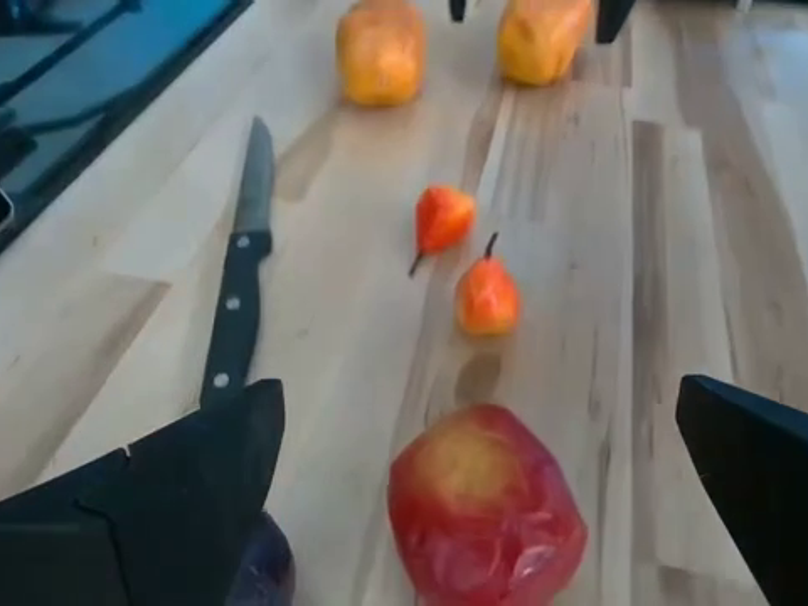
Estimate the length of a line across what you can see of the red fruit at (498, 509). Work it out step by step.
True size ≈ 5.1 cm
Edges: (400, 552), (565, 481)
Size in pixels = √((565 - 400)² + (552 - 481)²) = 180 px
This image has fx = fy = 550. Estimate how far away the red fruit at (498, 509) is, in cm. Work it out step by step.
Depth = focal length × true size / size in pixels = 550 × 5.1 / 180 = 15.6 cm
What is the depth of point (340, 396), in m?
0.230
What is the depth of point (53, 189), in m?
0.303
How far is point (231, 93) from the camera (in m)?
0.372
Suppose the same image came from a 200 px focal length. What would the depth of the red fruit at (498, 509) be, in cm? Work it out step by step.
Depth = focal length × true size / size in pixels = 200 × 5.1 / 180 = 5.7 cm
